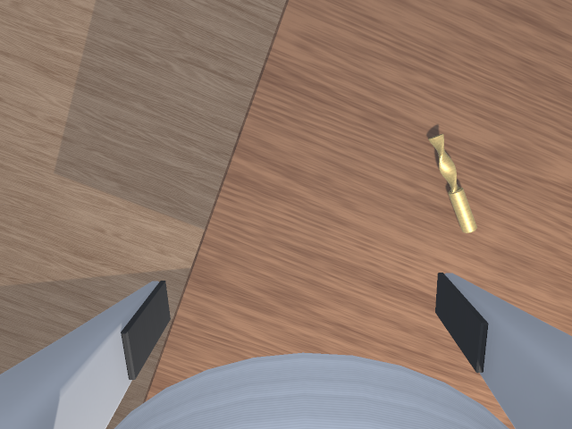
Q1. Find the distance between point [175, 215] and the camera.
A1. The depth is 119.1 cm.

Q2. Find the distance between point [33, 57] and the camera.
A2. The depth is 108.2 cm.

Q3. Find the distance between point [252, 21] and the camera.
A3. The depth is 105.1 cm.

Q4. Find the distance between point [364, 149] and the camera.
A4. The depth is 30.1 cm.

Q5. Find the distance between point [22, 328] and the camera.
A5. The depth is 129.6 cm.

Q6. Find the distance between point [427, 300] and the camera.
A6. The depth is 33.2 cm.

